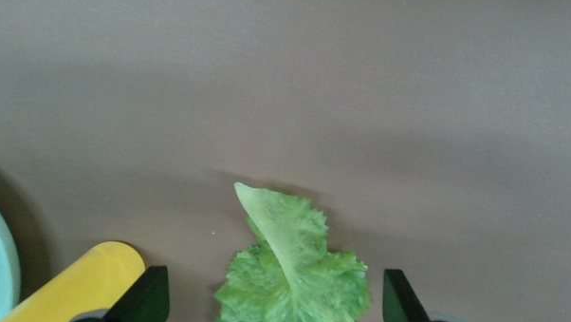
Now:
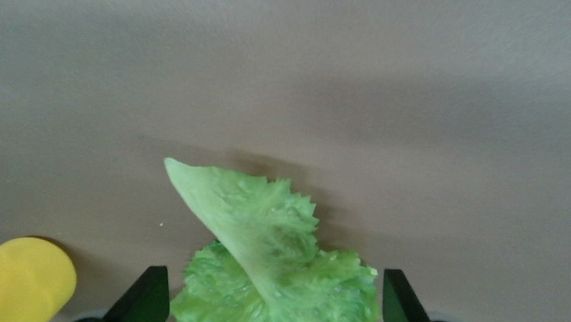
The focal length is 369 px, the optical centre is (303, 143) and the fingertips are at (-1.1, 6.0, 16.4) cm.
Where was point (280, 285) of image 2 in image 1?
[300, 274]
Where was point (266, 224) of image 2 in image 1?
[294, 229]
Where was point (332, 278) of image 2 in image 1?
[336, 270]
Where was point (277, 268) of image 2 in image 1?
[299, 261]
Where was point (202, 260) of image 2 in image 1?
[241, 260]
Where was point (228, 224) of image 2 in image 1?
[271, 227]
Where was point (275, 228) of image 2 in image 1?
[299, 232]
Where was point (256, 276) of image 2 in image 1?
[285, 266]
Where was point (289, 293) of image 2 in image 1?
[307, 279]
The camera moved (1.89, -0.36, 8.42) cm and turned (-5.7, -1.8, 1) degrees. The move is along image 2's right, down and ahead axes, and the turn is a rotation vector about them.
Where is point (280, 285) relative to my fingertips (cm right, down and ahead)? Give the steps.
In image 1: (300, 274)
Lens distortion: small
With the camera's turn undone = (300, 274) rotated by (5.7, 1.8, -1) degrees = (313, 234)
Shift in y = 234 - 285 = -51 px
Pixels from centre = 234 - 143 = 91 px
Depth = (focal length * move down - pixels from centre * move ahead) / shift = (369 * (-0.36) - 91 * 8.42) / (-51) = (-132.84 - 766.22) / (-51) = -899.06 / (-51) = 17.6 cm
Right of the camera = (x - centre x) * depth / focal length = (280 - 303) * 17.6 / 369 = -1.1 cm
Down from the camera = (y - centre y) * depth / focal length = (285 - 143) * 17.6 / 369 = 6.8 cm
Offset = (right, down, depth) - fingertips = (-1.1, 6.8, 17.6) - (-1.1, 6.0, 16.4) = (0.0, 0.8, 1.2) cm
Would closing now pinch that exact spot? maybe
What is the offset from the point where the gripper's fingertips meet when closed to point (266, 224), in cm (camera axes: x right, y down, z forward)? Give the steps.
In image 1: (294, 229)
Lens distortion: small
With the camera's turn undone = (294, 229) rotated by (5.7, 1.8, -1) degrees = (307, 191)
Shift in x = 307 - 266 = 41 px
Pixels from centre = 307 - 303 = 4 px
Depth = (focal length * move right - pixels from centre * move ahead) / shift = (369 * 1.89 - 4 * 8.42) / 41 = (697.41 - 33.68) / 41 = 663.73 / 41 = 16.2 cm
Right of the camera = (x - centre x) * depth / focal length = (266 - 303) * 16.2 / 369 = -1.6 cm
Down from the camera = (y - centre y) * depth / focal length = (224 - 143) * 16.2 / 369 = 3.6 cm
Offset = (right, down, depth) - fingertips = (-1.6, 3.6, 16.2) - (-1.1, 6.0, 16.4) = (-0.5, -2.4, -0.2) cm
Would closing now pinch that exact spot? no
